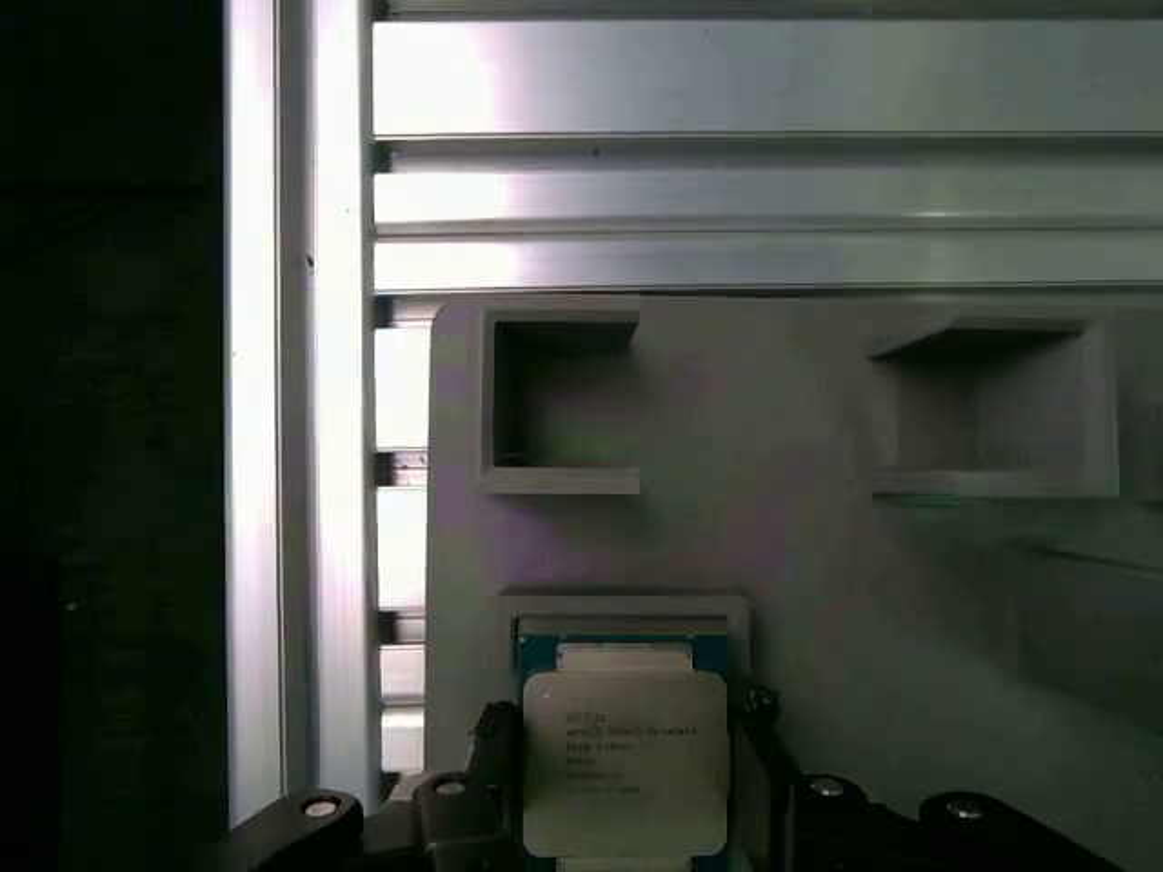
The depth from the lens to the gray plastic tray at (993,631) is 17.7 centimetres.
